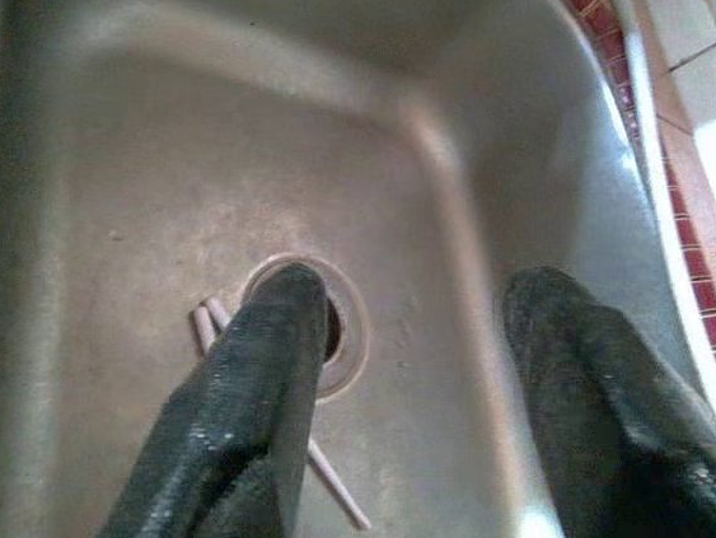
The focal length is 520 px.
### Depth of the point at (707, 65) from the viewer?
1. 1507 mm 2. 170 mm 3. 728 mm 4. 352 mm
4.

### Which is nearer to us in this shot, the point at (224, 361) or the toothbrushes seen at (335, 485)?
1. the toothbrushes seen at (335, 485) 2. the point at (224, 361)
2.

### Give the depth of the point at (569, 183) relative to the camera.
1. 334 mm 2. 153 mm
1.

### Estimate, in the real 3D scene, the distance from the point at (569, 183) to the point at (644, 407).
1. 304 mm 2. 130 mm 3. 199 mm
1.

